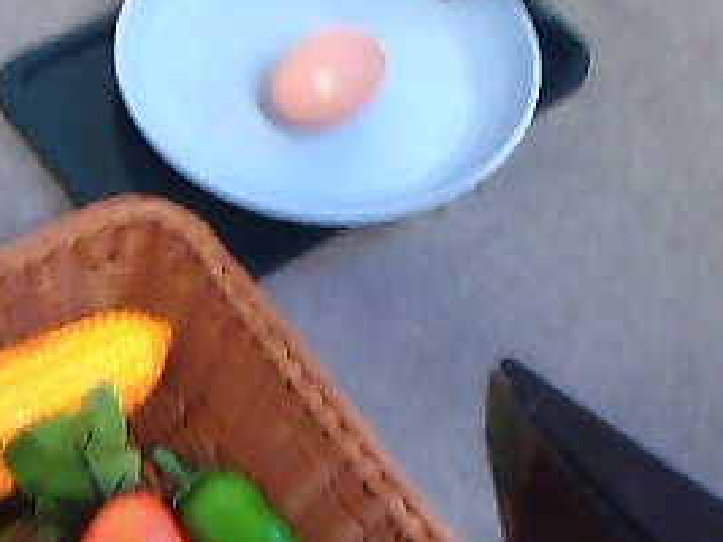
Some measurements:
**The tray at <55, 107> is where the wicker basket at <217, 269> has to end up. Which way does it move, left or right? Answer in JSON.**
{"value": "left"}

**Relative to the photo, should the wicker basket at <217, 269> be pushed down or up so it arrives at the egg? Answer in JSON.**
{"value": "up"}

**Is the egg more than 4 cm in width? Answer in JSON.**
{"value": true}

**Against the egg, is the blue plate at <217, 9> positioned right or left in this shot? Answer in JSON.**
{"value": "left"}

